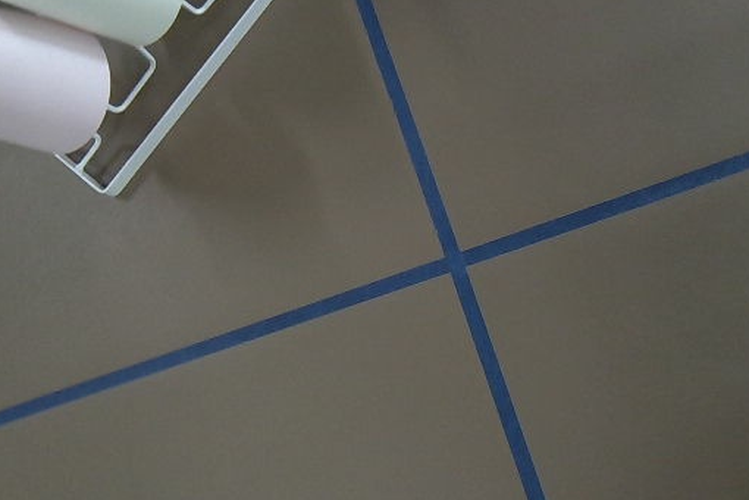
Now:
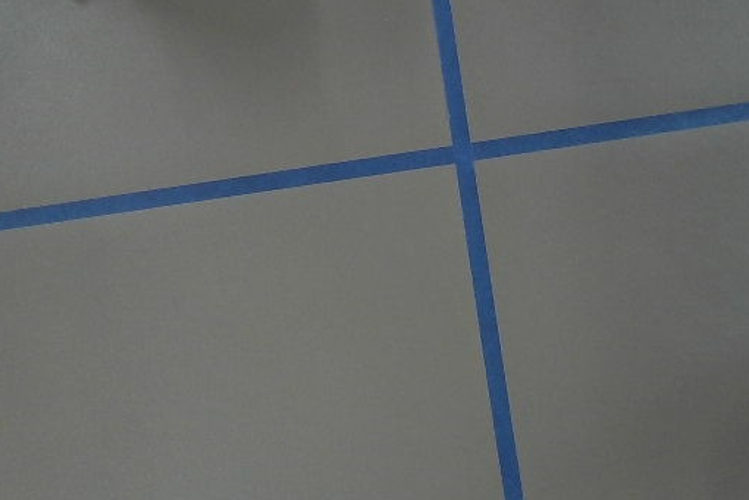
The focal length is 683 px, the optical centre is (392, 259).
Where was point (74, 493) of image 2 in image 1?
out of view
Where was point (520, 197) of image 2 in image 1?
[513, 291]
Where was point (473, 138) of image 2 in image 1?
[462, 248]
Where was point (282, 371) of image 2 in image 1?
[333, 481]
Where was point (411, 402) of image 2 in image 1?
[451, 492]
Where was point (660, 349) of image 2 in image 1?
[670, 407]
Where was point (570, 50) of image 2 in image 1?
[531, 155]
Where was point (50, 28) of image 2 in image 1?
[105, 225]
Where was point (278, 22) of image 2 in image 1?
[281, 183]
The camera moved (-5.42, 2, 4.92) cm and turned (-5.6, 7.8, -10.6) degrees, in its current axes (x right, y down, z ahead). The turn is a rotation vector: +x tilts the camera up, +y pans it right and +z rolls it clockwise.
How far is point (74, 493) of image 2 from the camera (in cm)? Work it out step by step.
In image 1: out of view, so can't triangulate
Depth by eye ≈ 37.6 cm
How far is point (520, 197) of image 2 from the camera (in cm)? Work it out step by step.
In image 1: (513, 291)
Lens distortion: small
Without the rotation = (513, 291) rotated by (5.6, -7.8, 10.6) degrees = (417, 237)
Parallax in x = 417 - 520 = -103 px
Pixels from centre = 417 - 392 = 25 px
Depth = (focal length · move right - pixels from centre · move ahead) / parallax = (683 · (-5.42) - 25 · 4.92) / (-103) = (-3701.86 - 123) / (-103) = -3824.86 / (-103) = 37.1 cm
